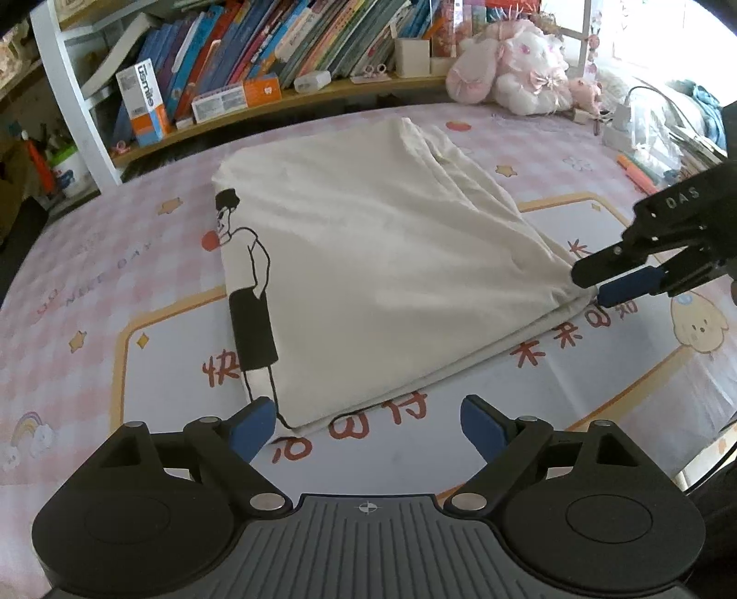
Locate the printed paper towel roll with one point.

I can't tell, because I don't see any printed paper towel roll.

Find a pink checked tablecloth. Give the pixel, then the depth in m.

(92, 257), 0.32 metres

